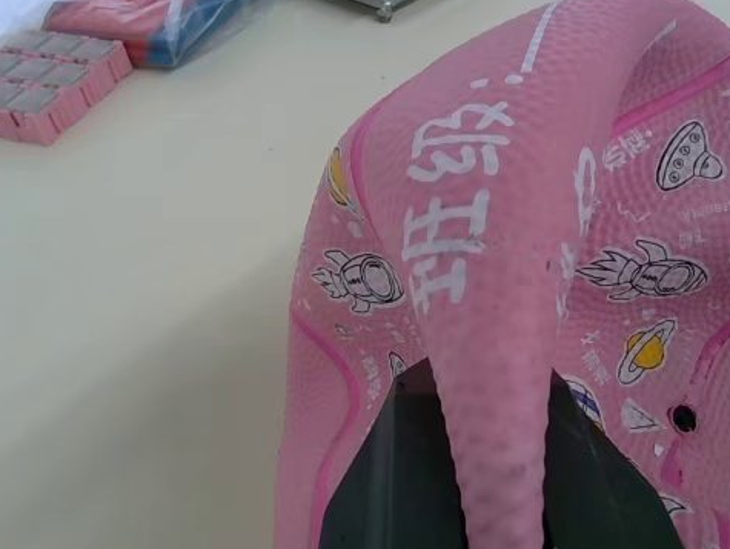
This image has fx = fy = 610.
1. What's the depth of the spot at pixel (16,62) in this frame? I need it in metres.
The camera is 0.405 m from the spot at pixel (16,62).
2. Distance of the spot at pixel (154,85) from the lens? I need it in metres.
Around 0.405 m.
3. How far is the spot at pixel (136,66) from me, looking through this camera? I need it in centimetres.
About 42.5 cm.
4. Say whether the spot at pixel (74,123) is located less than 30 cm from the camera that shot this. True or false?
false
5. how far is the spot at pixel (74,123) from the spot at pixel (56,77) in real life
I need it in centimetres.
Somewhere around 3.7 cm.
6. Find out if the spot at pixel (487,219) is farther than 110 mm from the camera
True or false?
false
